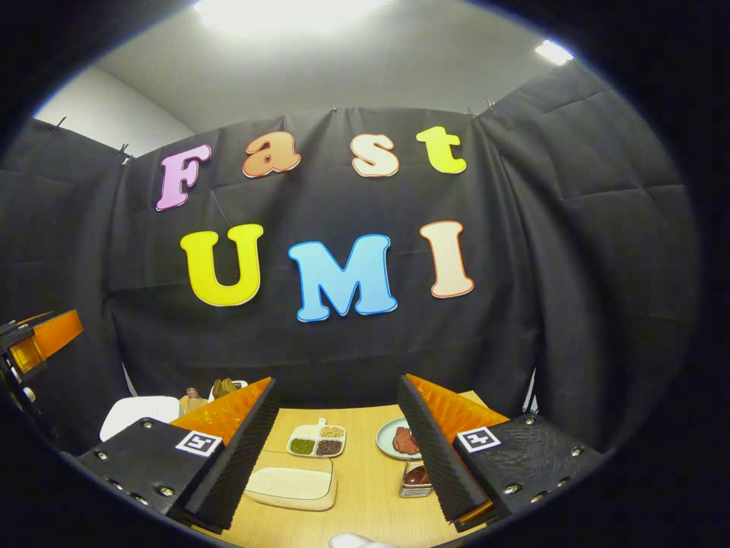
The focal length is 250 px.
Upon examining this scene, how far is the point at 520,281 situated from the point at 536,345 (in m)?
0.285

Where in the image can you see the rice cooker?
[139, 415]

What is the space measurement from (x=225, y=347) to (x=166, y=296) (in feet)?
1.087

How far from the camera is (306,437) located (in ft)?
1.745

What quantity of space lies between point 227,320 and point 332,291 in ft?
1.301

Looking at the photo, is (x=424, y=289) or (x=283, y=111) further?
(x=283, y=111)

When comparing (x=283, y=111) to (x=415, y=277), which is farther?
(x=283, y=111)

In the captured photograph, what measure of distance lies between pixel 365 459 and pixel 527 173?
1231mm

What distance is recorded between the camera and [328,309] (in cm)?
81.2

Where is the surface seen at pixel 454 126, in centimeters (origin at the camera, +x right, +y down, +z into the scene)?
(46.6, -81.6, 94.5)

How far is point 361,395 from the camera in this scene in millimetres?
811

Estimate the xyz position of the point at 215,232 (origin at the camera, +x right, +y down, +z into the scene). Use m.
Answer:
(-0.533, -0.175, 0.753)

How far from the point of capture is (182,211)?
28.90 inches

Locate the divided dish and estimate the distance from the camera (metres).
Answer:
(316, 441), 0.515 metres

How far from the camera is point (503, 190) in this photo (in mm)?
883

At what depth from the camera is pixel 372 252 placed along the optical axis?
0.840 metres

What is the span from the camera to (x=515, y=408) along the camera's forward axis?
741mm

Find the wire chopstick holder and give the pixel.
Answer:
(414, 481)

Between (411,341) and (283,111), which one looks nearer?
(411,341)

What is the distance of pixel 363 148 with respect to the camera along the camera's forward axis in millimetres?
871
